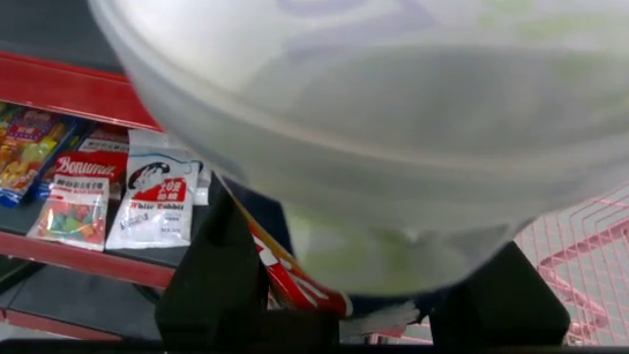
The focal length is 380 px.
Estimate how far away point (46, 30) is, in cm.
31.0
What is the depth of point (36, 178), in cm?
65.8
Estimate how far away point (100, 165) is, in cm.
66.3
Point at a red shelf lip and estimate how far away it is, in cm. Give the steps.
Position in the image: (53, 87)
Endpoints: (45, 108), (54, 62)
Span in pixels = sqrt((54 - 45)^2 + (108 - 62)^2) = 47 px
True span ≈ 3.8 cm
Depth = focal length * true span / span in pixels = 380 * 3.8 / 47 = 30.7 cm
